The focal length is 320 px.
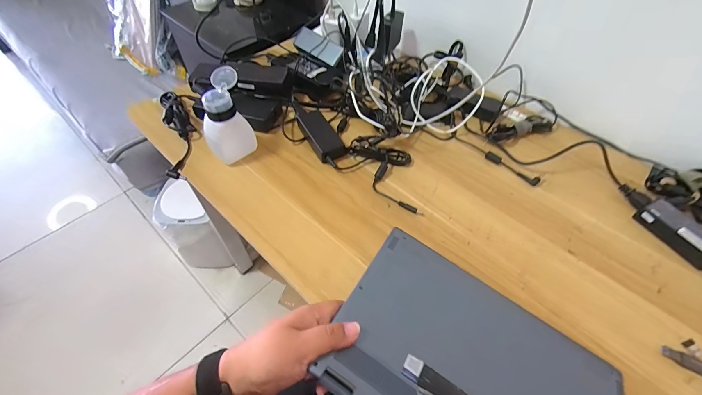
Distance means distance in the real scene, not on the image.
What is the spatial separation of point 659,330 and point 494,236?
212 mm

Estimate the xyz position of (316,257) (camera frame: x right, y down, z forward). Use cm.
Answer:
(-4.8, 8.4, 44.4)

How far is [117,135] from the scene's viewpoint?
1.123 m

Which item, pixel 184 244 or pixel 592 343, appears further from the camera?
pixel 184 244

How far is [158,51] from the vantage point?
113.1cm

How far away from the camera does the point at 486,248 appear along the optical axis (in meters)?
0.458

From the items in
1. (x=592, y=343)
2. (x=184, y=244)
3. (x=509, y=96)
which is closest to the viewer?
(x=592, y=343)

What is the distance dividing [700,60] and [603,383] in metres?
0.698

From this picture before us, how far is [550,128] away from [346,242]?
1.517 feet

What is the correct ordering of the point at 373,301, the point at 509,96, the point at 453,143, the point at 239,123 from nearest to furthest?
the point at 373,301 < the point at 239,123 < the point at 453,143 < the point at 509,96

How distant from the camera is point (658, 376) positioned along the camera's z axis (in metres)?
0.360

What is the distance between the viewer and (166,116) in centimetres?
57.3

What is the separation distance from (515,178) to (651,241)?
0.666 feet

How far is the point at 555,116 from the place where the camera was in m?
0.614

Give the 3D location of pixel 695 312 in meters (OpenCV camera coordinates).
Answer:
(0.438, 0.147, 0.406)

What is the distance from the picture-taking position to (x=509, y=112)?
0.635 meters

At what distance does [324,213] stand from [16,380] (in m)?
1.391

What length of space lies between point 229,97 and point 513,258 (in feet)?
1.550

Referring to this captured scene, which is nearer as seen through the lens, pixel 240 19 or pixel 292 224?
pixel 292 224

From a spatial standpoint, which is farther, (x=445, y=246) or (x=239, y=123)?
(x=239, y=123)

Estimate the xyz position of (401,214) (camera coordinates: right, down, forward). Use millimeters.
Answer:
(77, 26, 492)

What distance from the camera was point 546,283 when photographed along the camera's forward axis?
0.424 m

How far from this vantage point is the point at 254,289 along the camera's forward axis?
3.704 ft
